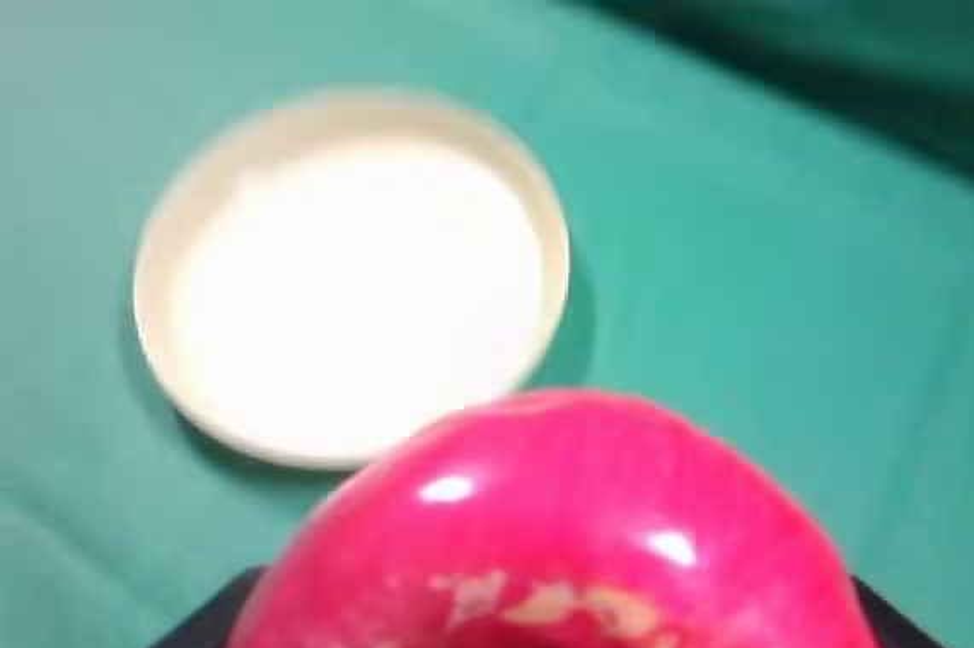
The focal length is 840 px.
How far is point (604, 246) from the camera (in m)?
0.399
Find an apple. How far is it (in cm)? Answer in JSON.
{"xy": [555, 616], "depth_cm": 7.4}
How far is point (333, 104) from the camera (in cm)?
40.8
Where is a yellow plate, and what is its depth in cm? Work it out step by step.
Pixel: (350, 275)
Opposite edges: (149, 367), (544, 174)
Span in pixels = √((544 − 149)² + (367 − 174)²) = 440 px
Actual span ≈ 19.0 cm
Distance = focal length × actual span ÷ span in pixels = 840 × 19.0 ÷ 440 = 36.3 cm
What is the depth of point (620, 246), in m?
0.399
